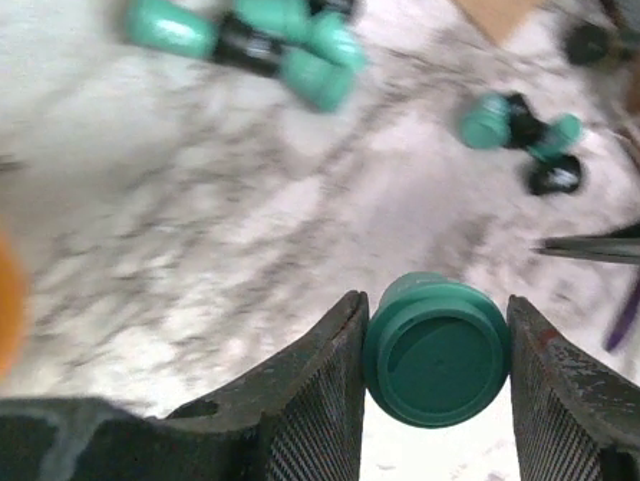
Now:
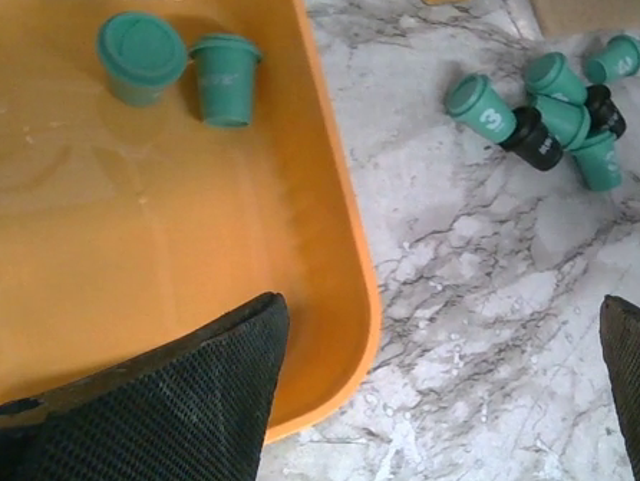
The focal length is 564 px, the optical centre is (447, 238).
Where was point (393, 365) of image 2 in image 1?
[133, 326]
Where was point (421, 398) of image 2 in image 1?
[180, 349]
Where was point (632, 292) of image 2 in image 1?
[421, 171]
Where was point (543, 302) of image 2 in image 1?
[311, 210]
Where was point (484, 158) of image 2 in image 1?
[194, 79]
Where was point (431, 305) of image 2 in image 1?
[165, 251]
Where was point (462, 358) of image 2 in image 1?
[223, 294]
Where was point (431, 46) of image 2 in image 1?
out of view
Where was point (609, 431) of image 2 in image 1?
hidden
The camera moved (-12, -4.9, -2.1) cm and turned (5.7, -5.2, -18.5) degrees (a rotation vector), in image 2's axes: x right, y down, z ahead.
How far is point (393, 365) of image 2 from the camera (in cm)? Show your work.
Match in image 1: (133, 326)
Lens distortion: small
Corrected for the turn = (133, 326) rotated by (-5.7, 5.2, 18.5) degrees = (173, 285)
Parallax in x = 173 − 393 = -220 px
Pixels from centre = 173 − 447 = -274 px
Depth = (focal length × move right − pixels from centre × move ahead) ÷ parallax = (564 × (-12) − (-274) × (-2.1)) ÷ (-220) = (-6768 − 575.4) ÷ (-220) = -7343.4 ÷ (-220) = 33.4 cm
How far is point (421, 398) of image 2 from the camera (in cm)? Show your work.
Match in image 1: (180, 349)
Lens distortion: small
Corrected for the turn = (180, 349) rotated by (-5.7, 5.2, 18.5) degrees = (206, 321)
Parallax in x = 206 − 421 = -215 px
Pixels from centre = 206 − 447 = -241 px
Depth = (focal length × move right − pixels from centre × move ahead) ÷ parallax = (564 × (-12) − (-241) × (-2.1)) ÷ (-215) = (-6768 − 506.1) ÷ (-215) = -7274.1 ÷ (-215) = 33.8 cm
